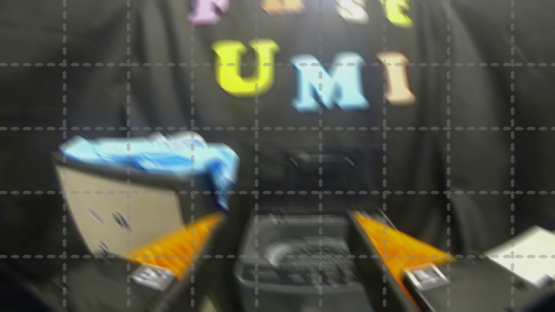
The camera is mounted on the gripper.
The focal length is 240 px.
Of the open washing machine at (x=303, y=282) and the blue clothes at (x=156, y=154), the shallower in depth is the blue clothes.
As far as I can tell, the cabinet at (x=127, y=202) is 0.384 m from the camera.
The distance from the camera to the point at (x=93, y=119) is 0.819 m.
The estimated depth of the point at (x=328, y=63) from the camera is 1.053 m.
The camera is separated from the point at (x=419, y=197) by 1.119 m.
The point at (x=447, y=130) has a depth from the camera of 0.925 m.
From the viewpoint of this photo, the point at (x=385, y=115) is 1.062 m away.
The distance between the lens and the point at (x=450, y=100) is 0.902 m.
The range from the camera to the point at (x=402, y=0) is 0.975 m.
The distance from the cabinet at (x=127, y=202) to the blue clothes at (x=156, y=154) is 0.132 m.
